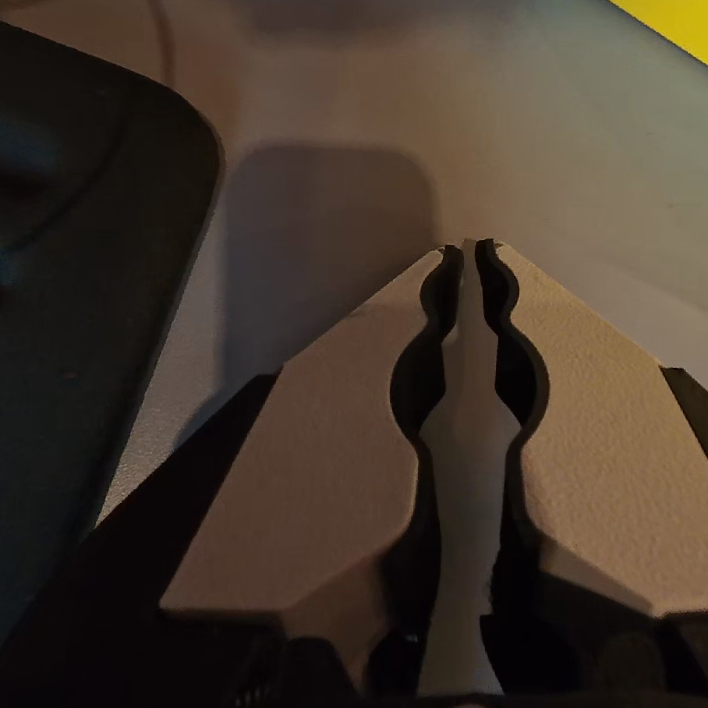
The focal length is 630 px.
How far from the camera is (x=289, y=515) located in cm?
7.8

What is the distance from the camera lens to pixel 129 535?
80mm

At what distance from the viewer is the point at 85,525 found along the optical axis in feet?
0.403

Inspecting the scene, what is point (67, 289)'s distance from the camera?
4.75 inches

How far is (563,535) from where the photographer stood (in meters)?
0.070

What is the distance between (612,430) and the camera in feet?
0.266

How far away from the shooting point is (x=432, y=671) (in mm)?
140
